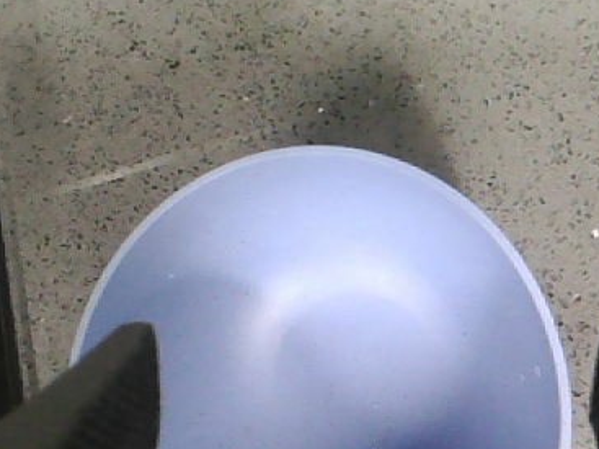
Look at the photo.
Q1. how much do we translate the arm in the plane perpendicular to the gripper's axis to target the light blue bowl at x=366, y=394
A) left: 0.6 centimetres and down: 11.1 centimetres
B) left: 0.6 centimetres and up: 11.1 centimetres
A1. A)

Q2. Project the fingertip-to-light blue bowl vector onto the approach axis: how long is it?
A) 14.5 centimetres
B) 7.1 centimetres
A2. A)

